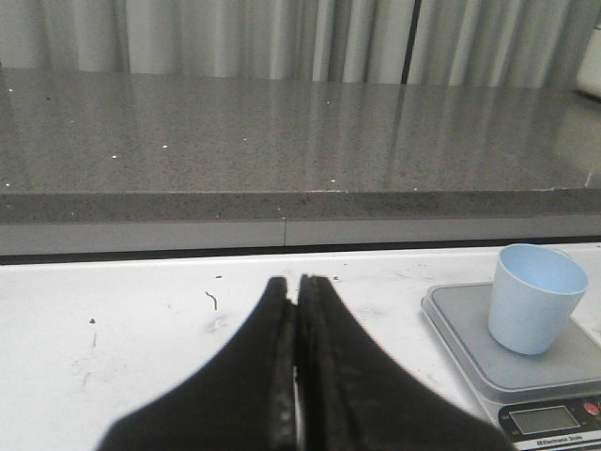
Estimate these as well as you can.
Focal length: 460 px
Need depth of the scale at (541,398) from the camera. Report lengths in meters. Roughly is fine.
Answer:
Roughly 0.40 m.
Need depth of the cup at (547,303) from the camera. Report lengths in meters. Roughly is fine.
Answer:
Roughly 0.39 m.
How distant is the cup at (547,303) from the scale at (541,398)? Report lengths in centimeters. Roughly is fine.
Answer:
Roughly 9 cm.
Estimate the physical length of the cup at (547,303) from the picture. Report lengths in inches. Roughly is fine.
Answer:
Roughly 4 in.
